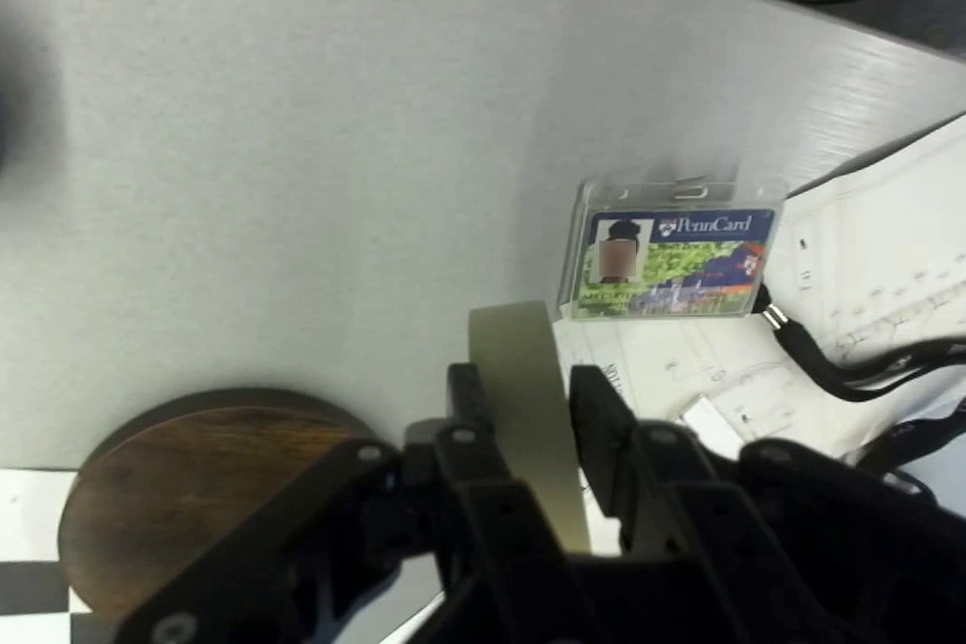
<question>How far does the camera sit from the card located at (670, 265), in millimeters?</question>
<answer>It's 312 millimeters away.</answer>
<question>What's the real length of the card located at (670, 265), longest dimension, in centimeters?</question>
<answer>It comes to about 9.1 centimeters.</answer>
